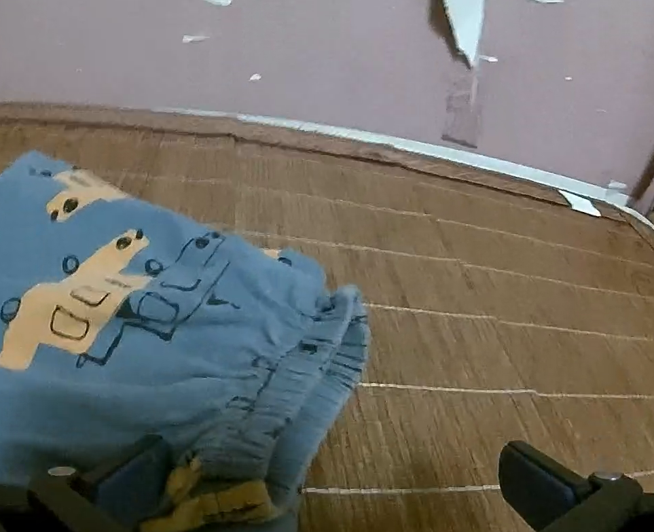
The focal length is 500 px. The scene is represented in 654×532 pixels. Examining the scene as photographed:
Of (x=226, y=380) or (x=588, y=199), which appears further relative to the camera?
(x=588, y=199)

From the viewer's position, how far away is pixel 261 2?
1.466ft

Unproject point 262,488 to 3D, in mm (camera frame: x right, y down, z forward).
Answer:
(-17, 56, 120)

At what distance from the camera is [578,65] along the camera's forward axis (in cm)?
51.6

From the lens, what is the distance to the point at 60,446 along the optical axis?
0.12 metres

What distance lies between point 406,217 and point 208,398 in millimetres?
262

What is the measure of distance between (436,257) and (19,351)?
0.854ft

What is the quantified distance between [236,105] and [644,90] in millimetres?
502

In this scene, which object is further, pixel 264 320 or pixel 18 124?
pixel 18 124

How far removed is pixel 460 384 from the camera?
0.23m

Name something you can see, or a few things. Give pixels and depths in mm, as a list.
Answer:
- yellow label (208, 507): 114 mm

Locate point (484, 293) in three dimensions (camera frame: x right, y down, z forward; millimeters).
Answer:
(100, 17, 315)

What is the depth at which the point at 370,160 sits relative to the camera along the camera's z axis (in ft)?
1.51

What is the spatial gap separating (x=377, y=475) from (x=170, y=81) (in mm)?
431

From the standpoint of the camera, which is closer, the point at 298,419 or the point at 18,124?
the point at 298,419

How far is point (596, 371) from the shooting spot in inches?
10.74

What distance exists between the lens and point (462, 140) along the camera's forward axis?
0.55 m

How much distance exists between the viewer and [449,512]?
172mm
